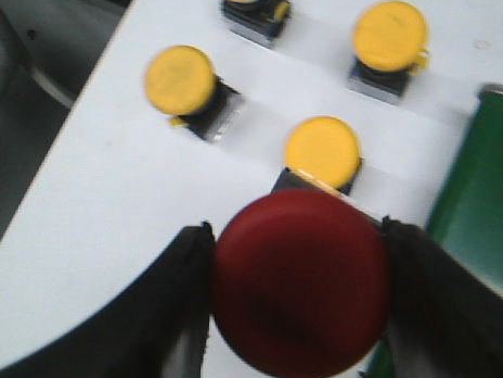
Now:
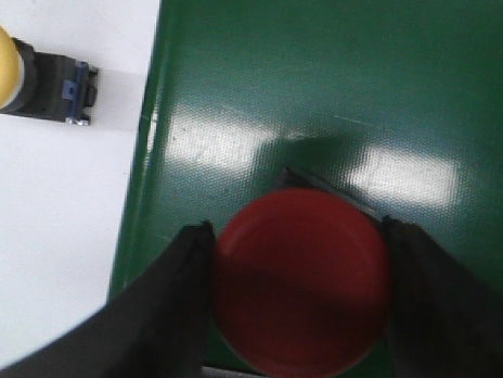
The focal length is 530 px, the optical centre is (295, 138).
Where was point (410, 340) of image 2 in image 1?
on the gripper
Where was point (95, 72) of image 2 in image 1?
[359, 164]
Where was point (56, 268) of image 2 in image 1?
hidden
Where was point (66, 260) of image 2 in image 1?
hidden
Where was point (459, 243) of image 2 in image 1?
out of view
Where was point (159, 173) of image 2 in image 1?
hidden
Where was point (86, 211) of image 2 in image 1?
hidden
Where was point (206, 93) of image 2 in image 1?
[491, 214]
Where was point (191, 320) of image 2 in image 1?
on the gripper
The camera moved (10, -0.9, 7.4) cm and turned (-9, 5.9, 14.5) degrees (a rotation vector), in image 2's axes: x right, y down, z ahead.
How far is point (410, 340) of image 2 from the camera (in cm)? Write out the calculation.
Match in image 1: it moves with the camera, so can't triangulate
Depth by eye: about 10.3 cm
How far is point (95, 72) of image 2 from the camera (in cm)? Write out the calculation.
Match in image 1: (359, 164)
Lens distortion: small
Without the rotation = (359, 164) rotated by (9, -5.9, -14.5) degrees = (299, 71)
Shift in x = 299 - 95 = 204 px
Pixels from centre = 299 - 295 = 4 px
Depth = (focal length * move right - pixels from centre * move ahead) / shift = (530 * 10 - 4 * 7.4) / 204 = (5300 - 29.6) / 204 = 5270.4 / 204 = 25.8 cm
